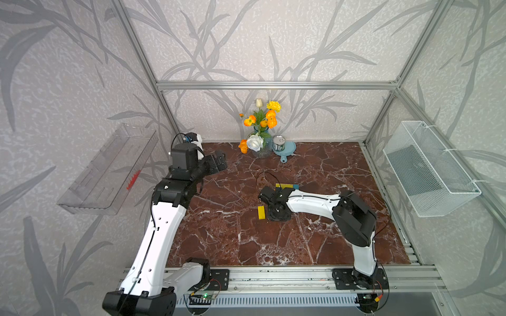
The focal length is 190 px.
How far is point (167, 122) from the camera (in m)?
1.102
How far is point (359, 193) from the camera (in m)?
1.004
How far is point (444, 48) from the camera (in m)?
0.741
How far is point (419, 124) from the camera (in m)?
0.810
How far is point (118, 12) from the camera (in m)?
0.716
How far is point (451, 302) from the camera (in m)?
0.712
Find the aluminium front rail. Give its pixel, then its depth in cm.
(422, 279), 76.4 cm
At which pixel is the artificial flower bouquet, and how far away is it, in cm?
(265, 117), 78.6 cm
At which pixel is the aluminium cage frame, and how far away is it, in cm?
(164, 85), 95.1 cm
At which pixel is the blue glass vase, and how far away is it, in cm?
(260, 132), 101.6 cm
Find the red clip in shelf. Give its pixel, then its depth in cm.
(134, 179), 66.8 cm
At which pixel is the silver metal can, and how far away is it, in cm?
(278, 140), 116.3 cm
